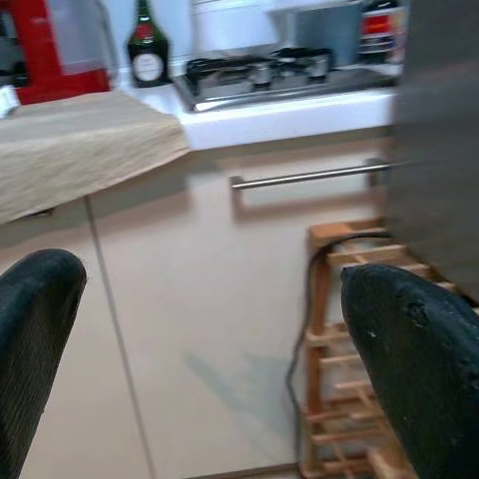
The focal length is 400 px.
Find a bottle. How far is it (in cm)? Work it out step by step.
Pixel: (148, 45)
Edges: (128, 43), (169, 43)
Span in the image = 169 - 128 = 41 px
Real span ≈ 8.9 cm
Depth = focal length * real span / span in the image = 400 * 8.9 / 41 = 86.8 cm
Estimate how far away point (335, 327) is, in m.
0.581
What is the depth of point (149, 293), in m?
0.582
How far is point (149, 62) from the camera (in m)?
0.859
